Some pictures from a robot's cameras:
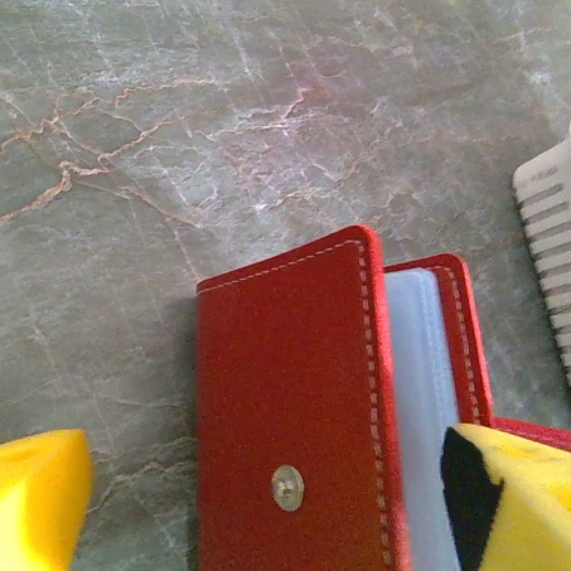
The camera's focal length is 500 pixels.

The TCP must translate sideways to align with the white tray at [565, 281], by one hundred forty-eight millimetres to the right.
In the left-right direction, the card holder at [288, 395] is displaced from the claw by six millimetres to the right.
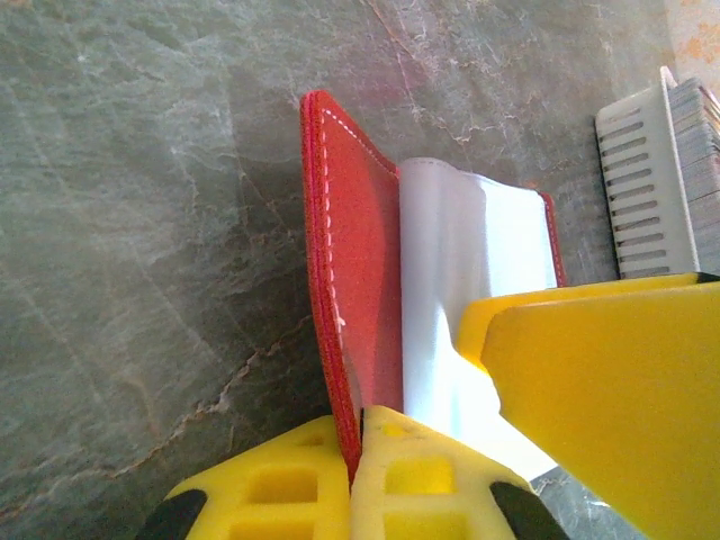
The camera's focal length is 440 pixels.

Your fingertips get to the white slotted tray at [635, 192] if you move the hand one hundred sixty-four millimetres to the right, zero millimetres up and one hundred ninety millimetres forward.
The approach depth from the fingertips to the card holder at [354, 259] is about eleven millimetres.
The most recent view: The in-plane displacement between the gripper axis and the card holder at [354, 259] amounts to one millimetre to the left and thirty-six millimetres up.
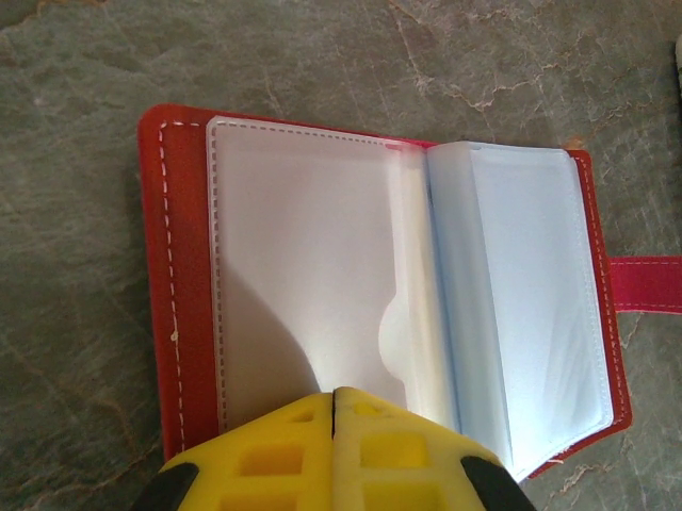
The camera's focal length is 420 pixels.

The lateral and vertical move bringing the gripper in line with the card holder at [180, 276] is thirty millimetres to the left and thirty-five millimetres up.
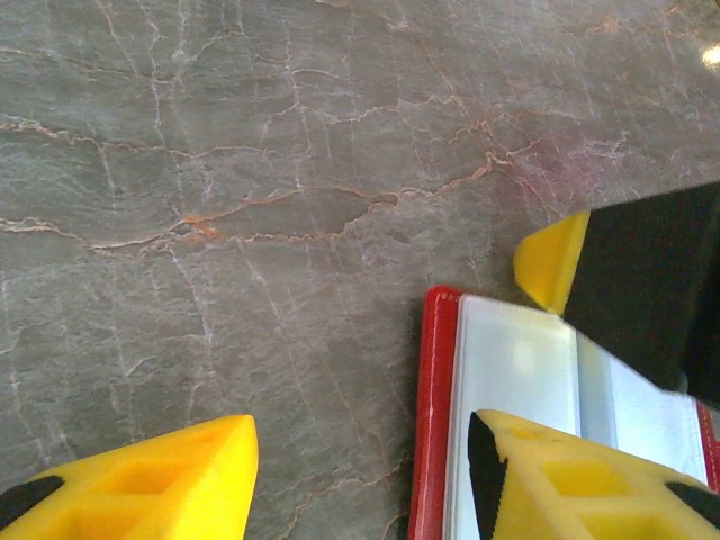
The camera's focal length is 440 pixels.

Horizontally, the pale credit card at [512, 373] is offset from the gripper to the right.
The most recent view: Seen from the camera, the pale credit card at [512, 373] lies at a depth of one hundred forty-nine millimetres.
